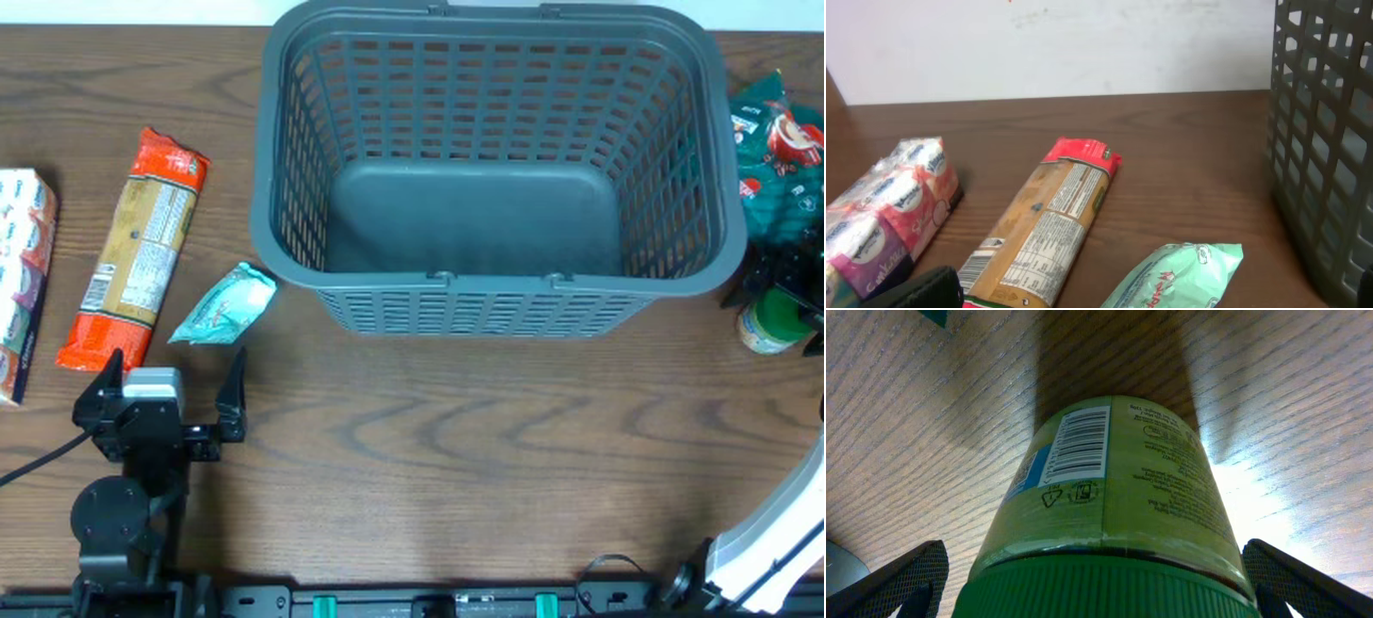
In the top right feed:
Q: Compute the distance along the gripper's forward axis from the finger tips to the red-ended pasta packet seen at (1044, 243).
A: 16.1 cm
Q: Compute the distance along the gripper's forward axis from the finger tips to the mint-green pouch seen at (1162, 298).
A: 9.1 cm
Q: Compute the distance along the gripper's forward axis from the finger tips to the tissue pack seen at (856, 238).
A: 13.6 cm
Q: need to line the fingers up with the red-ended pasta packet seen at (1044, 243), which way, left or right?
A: left
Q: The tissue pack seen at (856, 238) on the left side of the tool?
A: yes
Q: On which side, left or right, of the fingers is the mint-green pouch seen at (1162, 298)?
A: right
